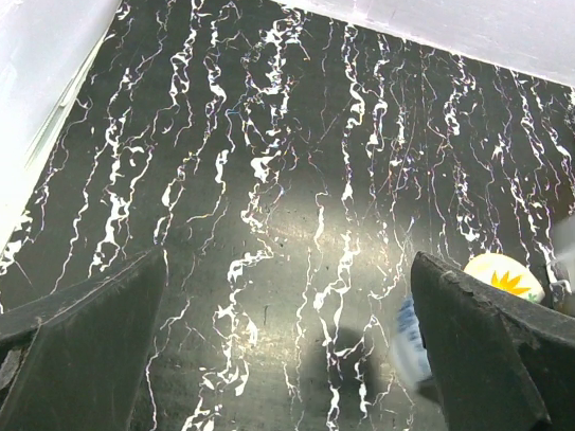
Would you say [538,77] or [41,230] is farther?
[538,77]

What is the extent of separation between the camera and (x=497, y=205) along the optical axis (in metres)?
0.630

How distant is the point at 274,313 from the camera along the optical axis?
0.483 m

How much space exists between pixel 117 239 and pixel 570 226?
0.434m

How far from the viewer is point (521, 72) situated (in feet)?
2.593

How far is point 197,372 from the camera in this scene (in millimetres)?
439

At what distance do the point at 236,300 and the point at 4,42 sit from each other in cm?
36.7

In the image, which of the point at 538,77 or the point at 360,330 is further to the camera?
the point at 538,77

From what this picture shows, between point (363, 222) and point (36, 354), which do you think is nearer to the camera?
point (36, 354)

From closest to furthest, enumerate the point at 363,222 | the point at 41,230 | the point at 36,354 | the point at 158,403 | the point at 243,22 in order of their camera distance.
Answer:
the point at 36,354 → the point at 158,403 → the point at 41,230 → the point at 363,222 → the point at 243,22

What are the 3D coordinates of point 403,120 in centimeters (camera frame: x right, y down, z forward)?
(18.8, -15.4, 66.3)

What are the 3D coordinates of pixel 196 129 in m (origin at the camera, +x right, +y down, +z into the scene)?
(-0.124, -0.117, 0.567)

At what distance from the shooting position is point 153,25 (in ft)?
2.066

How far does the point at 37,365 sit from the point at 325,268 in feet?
1.507

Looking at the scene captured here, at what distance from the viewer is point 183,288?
1.549 feet

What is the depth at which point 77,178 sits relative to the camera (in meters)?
0.499

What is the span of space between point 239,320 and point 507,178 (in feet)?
1.588

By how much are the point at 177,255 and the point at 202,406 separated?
16.5cm

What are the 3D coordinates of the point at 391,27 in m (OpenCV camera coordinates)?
(0.191, -0.348, 0.751)

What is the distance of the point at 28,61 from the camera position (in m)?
0.470

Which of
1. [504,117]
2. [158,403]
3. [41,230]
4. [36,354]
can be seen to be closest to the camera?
[36,354]

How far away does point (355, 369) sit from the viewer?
1.563ft

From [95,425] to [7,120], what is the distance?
1.590ft
